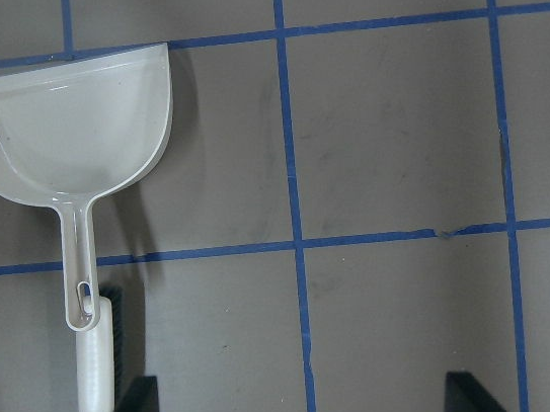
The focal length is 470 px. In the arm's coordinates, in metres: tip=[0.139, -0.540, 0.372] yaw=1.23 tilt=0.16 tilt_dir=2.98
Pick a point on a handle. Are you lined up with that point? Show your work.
Handle: at (77, 238)
Going straight down, the gripper lands at: (289, 284)
Offset right in the picture ≈ -0.211 m
Offset up in the picture ≈ 0.056 m
Picture right, in the arm's axes = (cos(yaw), sin(yaw)) = (cos(1.23), sin(1.23)) = (0.334, 0.942)
Picture up, in the arm's axes = (-sin(yaw), cos(yaw)) = (-0.942, 0.334)
Move = offset right × picture right + offset up × picture up = -0.211 × (0.334, 0.942) + 0.056 × (-0.942, 0.334) = (-0.123, -0.180) m
Target = tip + move = (0.139, -0.540) + (-0.123, -0.180) = (0.016, -0.720) m
Distance to move = √((-0.123)² + (-0.180)²) = 0.218 m
Lined up (within 0.02 m)? 0.218 ≥ 0.02, so no
